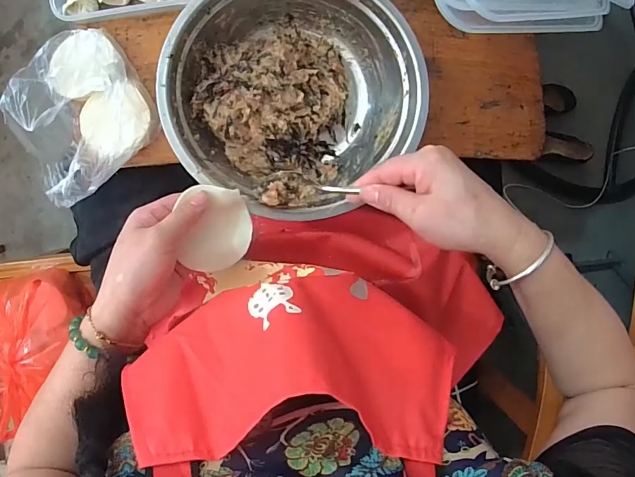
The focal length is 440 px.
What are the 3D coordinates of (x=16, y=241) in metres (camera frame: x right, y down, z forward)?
(-0.777, -0.002, 0.934)

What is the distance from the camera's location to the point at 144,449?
8.09 inches

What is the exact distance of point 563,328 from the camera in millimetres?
313

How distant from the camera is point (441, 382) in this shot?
0.270 m

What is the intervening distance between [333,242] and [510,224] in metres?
0.205

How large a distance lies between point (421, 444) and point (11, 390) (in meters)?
0.527

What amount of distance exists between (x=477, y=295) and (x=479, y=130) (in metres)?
0.202

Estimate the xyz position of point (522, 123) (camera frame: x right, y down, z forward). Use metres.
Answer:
(0.265, -0.147, 0.498)

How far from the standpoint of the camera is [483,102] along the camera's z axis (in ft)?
1.595

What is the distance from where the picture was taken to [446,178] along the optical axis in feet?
0.957

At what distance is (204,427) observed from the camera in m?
0.226

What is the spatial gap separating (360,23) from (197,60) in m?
0.173

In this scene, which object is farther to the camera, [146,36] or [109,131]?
[146,36]

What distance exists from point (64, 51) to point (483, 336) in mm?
610

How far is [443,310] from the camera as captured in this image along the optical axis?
496 mm

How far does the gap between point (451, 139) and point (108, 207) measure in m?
0.411

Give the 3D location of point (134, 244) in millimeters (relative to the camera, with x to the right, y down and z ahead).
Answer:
(-137, 4, 305)

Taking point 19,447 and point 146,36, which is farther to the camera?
point 146,36

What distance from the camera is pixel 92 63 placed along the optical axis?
1.192 ft

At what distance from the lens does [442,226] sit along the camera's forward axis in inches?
11.48
